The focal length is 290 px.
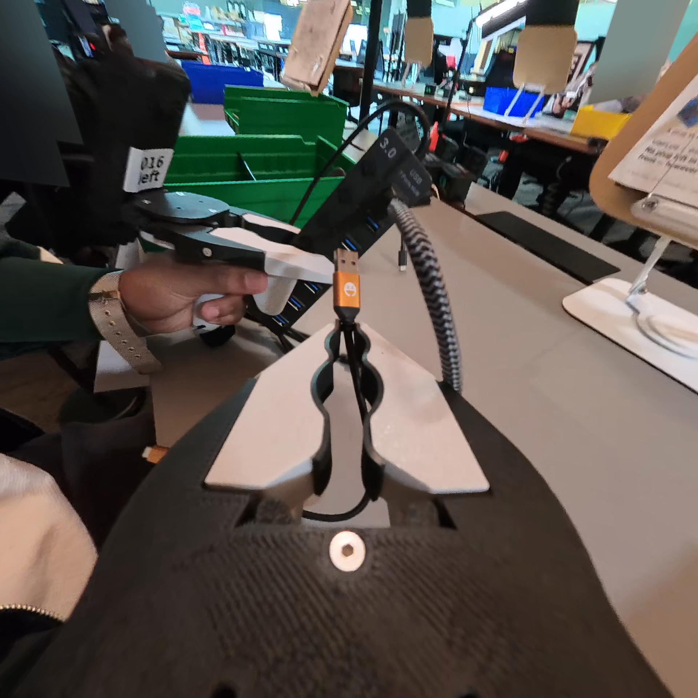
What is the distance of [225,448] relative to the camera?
7.2 centimetres

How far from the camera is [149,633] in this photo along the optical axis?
1.62 inches

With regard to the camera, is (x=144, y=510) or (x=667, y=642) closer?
(x=144, y=510)

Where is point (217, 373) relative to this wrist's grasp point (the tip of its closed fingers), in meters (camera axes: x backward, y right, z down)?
(-0.119, -0.121, 0.037)

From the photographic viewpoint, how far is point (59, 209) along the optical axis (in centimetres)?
74.3

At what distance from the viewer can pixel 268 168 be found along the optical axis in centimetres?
51.2

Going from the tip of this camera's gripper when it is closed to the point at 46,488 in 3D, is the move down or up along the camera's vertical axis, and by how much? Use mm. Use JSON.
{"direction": "down", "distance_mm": 127}

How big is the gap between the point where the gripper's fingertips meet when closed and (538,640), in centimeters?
12.7

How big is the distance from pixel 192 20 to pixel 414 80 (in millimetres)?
3991

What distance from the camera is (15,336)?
0.719 feet

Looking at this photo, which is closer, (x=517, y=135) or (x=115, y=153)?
(x=115, y=153)

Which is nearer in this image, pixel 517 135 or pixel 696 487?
pixel 696 487

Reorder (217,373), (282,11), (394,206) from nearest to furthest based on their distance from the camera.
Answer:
(394,206) → (217,373) → (282,11)

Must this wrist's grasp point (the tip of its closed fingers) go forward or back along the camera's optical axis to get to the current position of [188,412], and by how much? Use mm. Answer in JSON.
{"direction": "forward", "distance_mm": 89}

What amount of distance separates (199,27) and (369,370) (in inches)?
256.04

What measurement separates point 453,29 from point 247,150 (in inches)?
259.10

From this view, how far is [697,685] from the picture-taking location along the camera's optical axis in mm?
157

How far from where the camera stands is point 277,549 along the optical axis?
50 millimetres

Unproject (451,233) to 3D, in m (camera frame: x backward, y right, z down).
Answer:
(-0.531, 0.186, -0.209)

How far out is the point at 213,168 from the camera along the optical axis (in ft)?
1.573

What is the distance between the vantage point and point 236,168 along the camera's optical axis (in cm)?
49.3

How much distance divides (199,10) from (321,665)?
6.862 meters

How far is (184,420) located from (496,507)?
0.241 metres

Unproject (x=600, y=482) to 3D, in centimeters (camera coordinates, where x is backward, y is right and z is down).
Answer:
(-23.2, 19.9, 10.6)

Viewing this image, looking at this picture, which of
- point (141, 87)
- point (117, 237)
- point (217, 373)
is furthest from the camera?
point (217, 373)

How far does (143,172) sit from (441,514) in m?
0.267

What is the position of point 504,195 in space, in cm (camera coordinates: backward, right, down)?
(-214.3, 114.0, -112.4)
